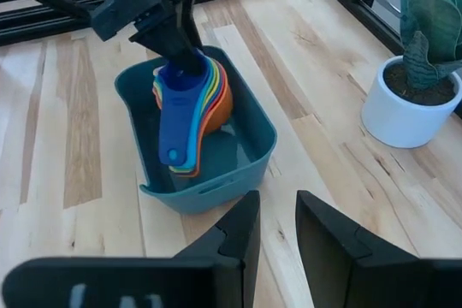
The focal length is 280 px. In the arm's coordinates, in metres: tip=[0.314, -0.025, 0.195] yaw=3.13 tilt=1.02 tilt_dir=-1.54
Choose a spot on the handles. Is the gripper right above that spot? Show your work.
Handles: pixel (174, 147)
Spot straight below the gripper: (277, 304)
Error right in the picture ≈ -0.101 m
Error up in the picture ≈ 0.133 m
Picture right, in the arm's axes = (cos(yaw), sin(yaw)) = (cos(3.13), sin(3.13)) = (-1.000, 0.012)
Picture up, in the arm's axes = (-sin(yaw), cos(yaw)) = (-0.012, -1.000)
Move = error right × picture right + error up × picture up = -0.101 × (-1.000, 0.012) + 0.133 × (-0.012, -1.000) = (0.099, -0.134) m
New position = tip + move = (0.314, -0.025) + (0.099, -0.134) = (0.413, -0.159) m
Length of the move = √(0.099² + (-0.134)²) = 0.167 m
Lined up (within 0.02 m)? 0.167 ≥ 0.02, so no
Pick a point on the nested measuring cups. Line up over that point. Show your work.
Nested measuring cups: pixel (199, 97)
Spot straight below the gripper: (277, 304)
Error right in the picture ≈ -0.074 m
Error up in the picture ≈ 0.183 m
Picture right, in the arm's axes = (cos(yaw), sin(yaw)) = (cos(3.13), sin(3.13)) = (-1.000, 0.012)
Picture up, in the arm's axes = (-sin(yaw), cos(yaw)) = (-0.012, -1.000)
Move = error right × picture right + error up × picture up = -0.074 × (-1.000, 0.012) + 0.183 × (-0.012, -1.000) = (0.072, -0.184) m
New position = tip + move = (0.314, -0.025) + (0.072, -0.184) = (0.386, -0.209) m
Length of the move = √(0.072² + (-0.184)²) = 0.198 m
Lined up before moving (within 0.02 m)? 0.198 ≥ 0.02, so no
